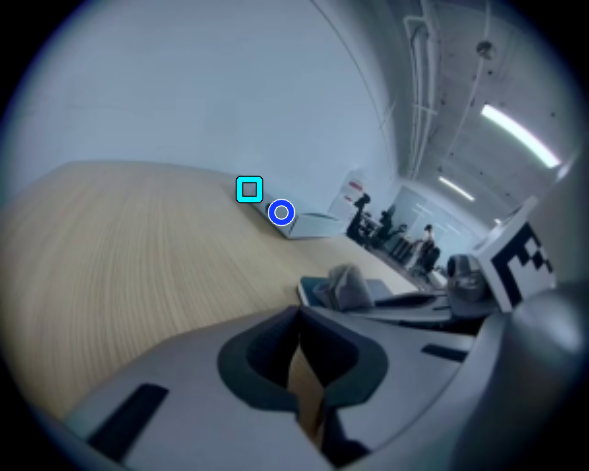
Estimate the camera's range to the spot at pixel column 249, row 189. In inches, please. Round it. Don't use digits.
fifteen inches
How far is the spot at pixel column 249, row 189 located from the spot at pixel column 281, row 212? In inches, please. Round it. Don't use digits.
seven inches
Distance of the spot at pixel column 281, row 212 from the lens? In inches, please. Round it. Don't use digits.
twelve inches
